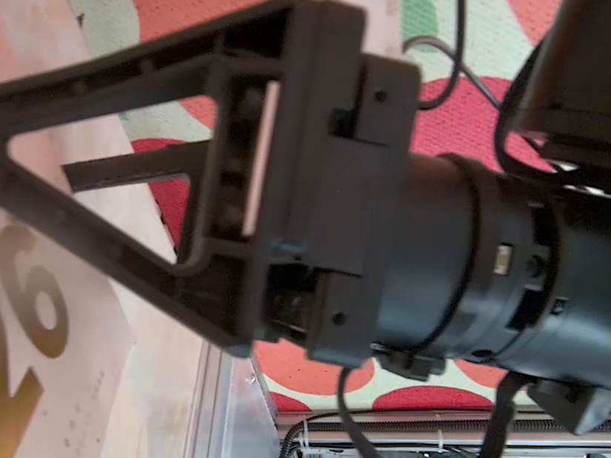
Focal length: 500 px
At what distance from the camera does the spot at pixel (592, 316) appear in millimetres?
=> 135
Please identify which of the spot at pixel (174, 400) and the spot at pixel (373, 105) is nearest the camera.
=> spot at pixel (373, 105)
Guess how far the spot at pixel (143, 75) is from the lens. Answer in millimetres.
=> 97
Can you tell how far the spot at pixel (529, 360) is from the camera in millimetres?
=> 138
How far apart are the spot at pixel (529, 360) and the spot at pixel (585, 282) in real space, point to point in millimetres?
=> 21
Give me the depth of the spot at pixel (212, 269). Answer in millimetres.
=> 97
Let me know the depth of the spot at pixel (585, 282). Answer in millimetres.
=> 134
